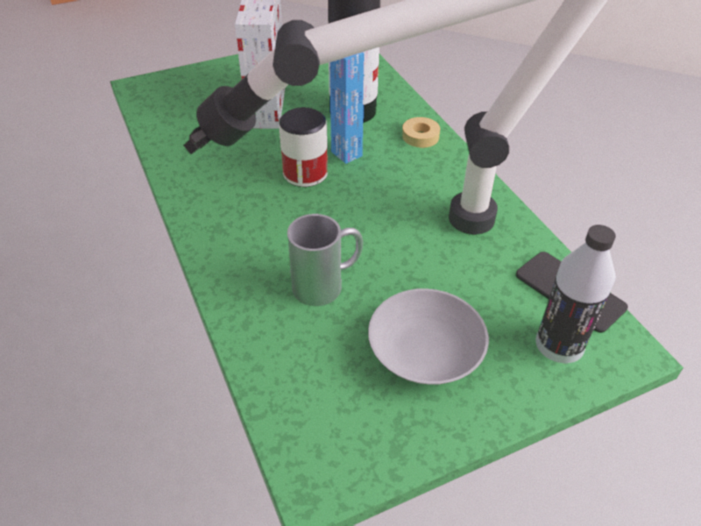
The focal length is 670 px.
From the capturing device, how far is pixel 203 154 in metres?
1.158

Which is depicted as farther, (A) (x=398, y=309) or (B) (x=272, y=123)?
(B) (x=272, y=123)

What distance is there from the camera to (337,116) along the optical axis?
43.08 inches

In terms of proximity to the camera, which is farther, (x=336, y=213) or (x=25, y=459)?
(x=25, y=459)

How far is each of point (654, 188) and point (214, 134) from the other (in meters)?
2.176

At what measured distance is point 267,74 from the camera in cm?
81.0

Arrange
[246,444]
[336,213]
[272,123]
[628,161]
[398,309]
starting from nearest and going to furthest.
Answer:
[398,309] → [336,213] → [272,123] → [246,444] → [628,161]

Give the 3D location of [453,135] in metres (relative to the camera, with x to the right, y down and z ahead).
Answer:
(0.186, -0.230, 1.203)

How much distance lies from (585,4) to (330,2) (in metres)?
0.449

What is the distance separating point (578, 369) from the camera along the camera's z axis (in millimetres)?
851

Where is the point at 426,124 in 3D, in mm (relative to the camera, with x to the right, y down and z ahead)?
(136, -249, 1195)

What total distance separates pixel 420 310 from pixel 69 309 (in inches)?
62.56

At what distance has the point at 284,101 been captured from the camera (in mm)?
1277

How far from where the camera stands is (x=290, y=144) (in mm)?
1039

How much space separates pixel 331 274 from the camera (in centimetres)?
88.7

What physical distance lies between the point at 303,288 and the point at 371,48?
0.321m

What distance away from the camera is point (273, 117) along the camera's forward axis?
1.197m

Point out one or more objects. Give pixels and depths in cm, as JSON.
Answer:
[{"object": "bottle", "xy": [577, 297], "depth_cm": 77.0}, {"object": "box", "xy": [347, 106], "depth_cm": 106.3}, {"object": "bowl", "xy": [428, 336], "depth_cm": 88.1}]
